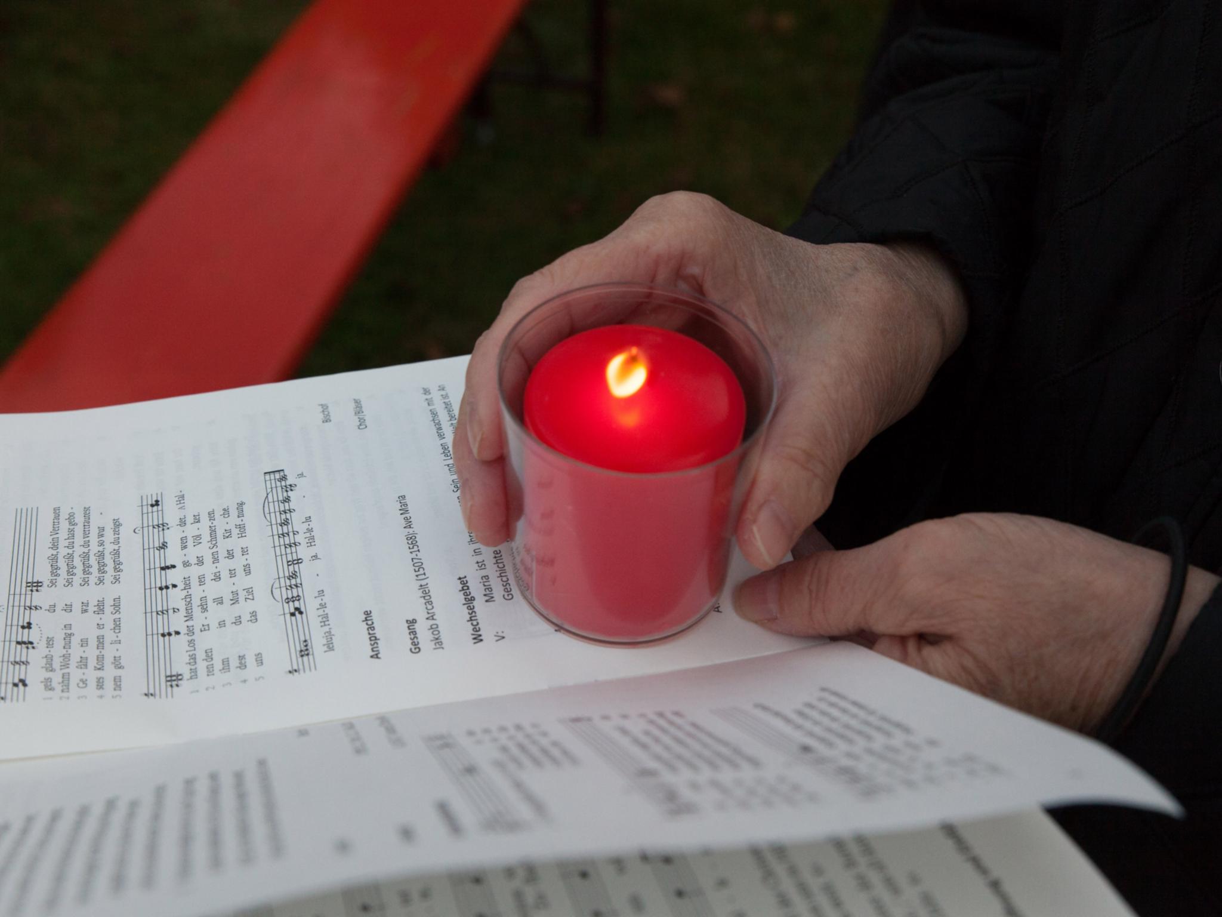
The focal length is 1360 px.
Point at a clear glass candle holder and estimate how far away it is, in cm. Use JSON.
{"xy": [620, 514], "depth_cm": 29.4}
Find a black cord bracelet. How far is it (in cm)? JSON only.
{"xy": [1159, 628], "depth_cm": 30.6}
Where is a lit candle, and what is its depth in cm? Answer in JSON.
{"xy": [635, 399], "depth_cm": 30.3}
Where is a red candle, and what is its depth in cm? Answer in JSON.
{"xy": [619, 514], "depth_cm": 29.4}
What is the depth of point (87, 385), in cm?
43.6
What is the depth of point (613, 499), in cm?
29.1
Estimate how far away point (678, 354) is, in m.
0.32
